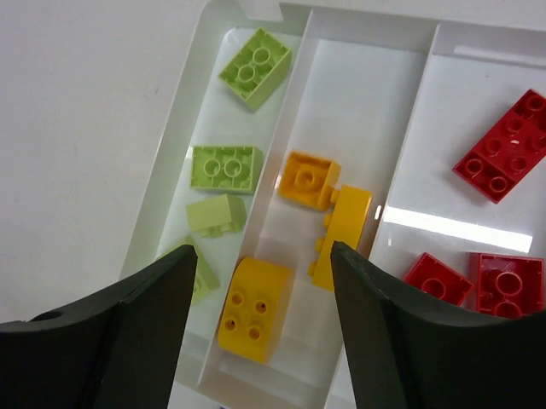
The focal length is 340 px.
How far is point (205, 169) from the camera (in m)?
0.24
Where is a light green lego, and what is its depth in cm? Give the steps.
Pixel: (258, 68)
Endpoints: (236, 94), (281, 42)
Apparent size = √((281 - 236)² + (94 - 42)²) = 69 px
True size ≈ 4.7 cm
Distance = focal length × true size / apparent size = 340 × 4.7 / 69 = 23.2 cm
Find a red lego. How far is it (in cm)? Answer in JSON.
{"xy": [510, 149], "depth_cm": 19.3}
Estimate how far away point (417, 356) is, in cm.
6.0
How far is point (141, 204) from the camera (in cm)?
23.6
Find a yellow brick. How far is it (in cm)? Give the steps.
Pixel: (260, 289)
Endpoints: (242, 355), (269, 262)
Apparent size = √((269 - 242)² + (355 - 262)²) = 97 px
True size ≈ 5.9 cm
Distance = focal length × true size / apparent size = 340 × 5.9 / 97 = 20.7 cm
